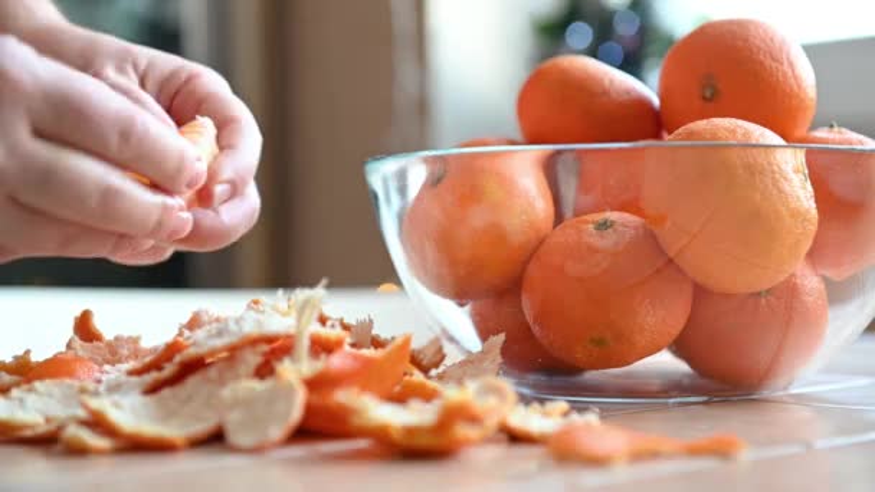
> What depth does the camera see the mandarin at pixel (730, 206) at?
24.4 inches
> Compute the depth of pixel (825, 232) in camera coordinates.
25.8 inches
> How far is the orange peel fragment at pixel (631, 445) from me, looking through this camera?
20.6 inches
